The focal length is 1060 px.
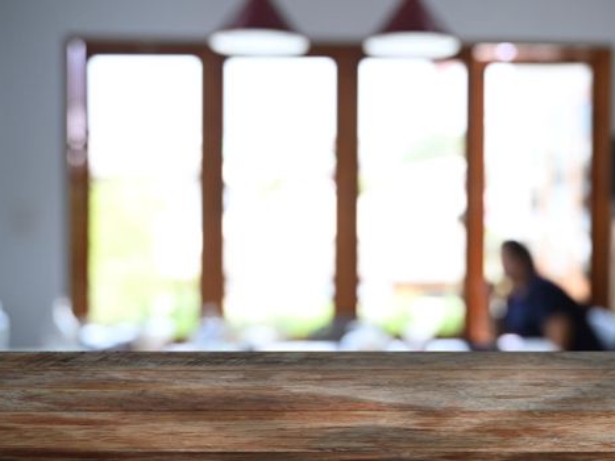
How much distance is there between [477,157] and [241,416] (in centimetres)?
558

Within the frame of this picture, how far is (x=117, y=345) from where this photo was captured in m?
4.04

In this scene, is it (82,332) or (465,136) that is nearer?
(82,332)

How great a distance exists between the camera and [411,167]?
581 centimetres

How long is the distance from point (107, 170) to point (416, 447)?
18.1 feet

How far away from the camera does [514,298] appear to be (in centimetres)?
440

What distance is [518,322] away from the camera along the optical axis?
14.2ft

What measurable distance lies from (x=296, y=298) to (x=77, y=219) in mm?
1259

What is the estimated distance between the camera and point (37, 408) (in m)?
0.32

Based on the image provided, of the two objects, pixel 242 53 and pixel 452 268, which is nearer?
pixel 242 53

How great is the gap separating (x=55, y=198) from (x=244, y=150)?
40.1 inches

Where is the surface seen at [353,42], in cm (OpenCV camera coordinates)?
(25, -100, 562)

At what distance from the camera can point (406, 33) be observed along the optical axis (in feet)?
10.9

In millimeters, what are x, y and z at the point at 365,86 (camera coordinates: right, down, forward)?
(314, -782, 5720)

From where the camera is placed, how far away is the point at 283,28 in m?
3.31

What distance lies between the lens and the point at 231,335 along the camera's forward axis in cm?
405

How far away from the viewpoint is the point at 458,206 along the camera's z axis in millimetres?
5833

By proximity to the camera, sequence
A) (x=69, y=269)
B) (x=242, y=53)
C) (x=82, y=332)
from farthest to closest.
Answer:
(x=69, y=269)
(x=82, y=332)
(x=242, y=53)

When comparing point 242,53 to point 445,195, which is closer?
point 242,53

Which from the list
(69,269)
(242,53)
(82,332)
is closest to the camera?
(242,53)

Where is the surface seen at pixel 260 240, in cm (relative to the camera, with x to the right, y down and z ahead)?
(-26, 5, 576)

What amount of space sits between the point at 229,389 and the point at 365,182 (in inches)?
215

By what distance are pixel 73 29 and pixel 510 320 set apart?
8.95 feet
